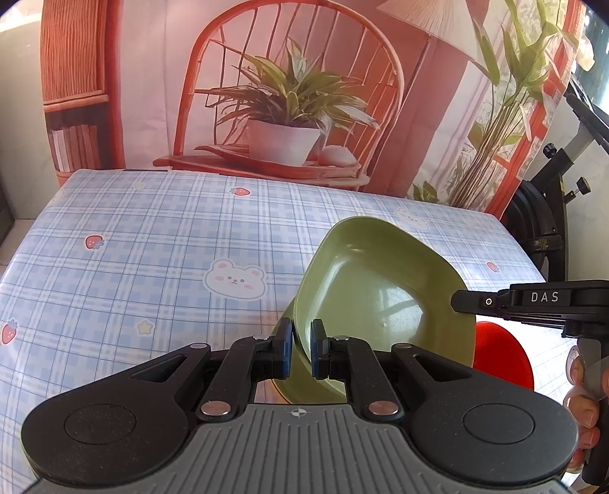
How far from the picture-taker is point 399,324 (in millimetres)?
209

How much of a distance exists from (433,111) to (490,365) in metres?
0.503

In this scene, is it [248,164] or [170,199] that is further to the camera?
[248,164]

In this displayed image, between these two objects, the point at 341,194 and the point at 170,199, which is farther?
the point at 341,194

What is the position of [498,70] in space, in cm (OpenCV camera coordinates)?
(44.6, -41.9, 41.2)

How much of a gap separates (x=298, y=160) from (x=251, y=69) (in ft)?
0.686

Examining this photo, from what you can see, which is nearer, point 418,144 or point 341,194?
point 341,194

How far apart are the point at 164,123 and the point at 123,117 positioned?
8.6cm

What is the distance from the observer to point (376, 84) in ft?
1.487

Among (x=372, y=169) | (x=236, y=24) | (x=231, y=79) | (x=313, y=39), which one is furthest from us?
(x=372, y=169)

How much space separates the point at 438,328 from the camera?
0.211 meters

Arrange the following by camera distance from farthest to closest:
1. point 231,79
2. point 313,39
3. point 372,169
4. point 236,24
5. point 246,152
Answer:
point 372,169
point 246,152
point 231,79
point 313,39
point 236,24

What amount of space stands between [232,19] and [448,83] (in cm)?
43.2

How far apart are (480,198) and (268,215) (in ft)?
2.103

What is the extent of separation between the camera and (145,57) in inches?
13.66

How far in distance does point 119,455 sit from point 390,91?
0.597 metres

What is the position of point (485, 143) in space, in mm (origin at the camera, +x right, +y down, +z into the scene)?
(466, -285, 557)

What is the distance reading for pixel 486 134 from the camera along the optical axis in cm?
53.9

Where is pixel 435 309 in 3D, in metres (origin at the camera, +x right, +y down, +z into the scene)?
(0.115, 0.045, 0.218)

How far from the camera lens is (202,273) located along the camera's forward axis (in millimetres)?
299

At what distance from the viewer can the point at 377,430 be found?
0.051 meters

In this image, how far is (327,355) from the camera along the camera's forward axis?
0.330 feet

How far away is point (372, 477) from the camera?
0.038 m
